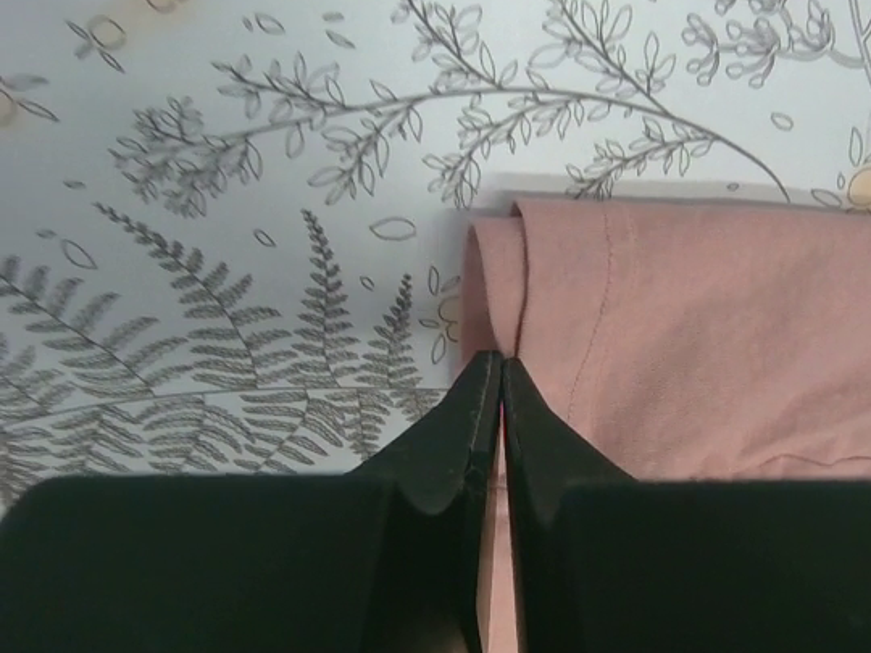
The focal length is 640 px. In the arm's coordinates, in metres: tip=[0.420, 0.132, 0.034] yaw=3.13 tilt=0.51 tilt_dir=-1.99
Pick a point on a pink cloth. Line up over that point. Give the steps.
Pink cloth: pixel (721, 342)
Going straight down, the gripper lands at: (487, 343)
Gap right in the image ≈ 0.065 m
Gap up in the image ≈ -0.005 m
Image right, in the arm's axes = (cos(yaw), sin(yaw)) = (cos(3.13), sin(3.13)) = (-1.000, 0.012)
Image up, in the arm's axes = (-sin(yaw), cos(yaw)) = (-0.012, -1.000)
Move = gap right × image right + gap up × image up = 0.065 × (-1.000, 0.012) + (-0.005) × (-0.012, -1.000) = (-0.065, 0.006) m
New position = tip + move = (0.420, 0.132) + (-0.065, 0.006) = (0.355, 0.138) m
Distance to move = √((-0.065)² + 0.006²) = 0.065 m
Lined up before moving (within 0.02 m)? 0.065 ≥ 0.02, so no
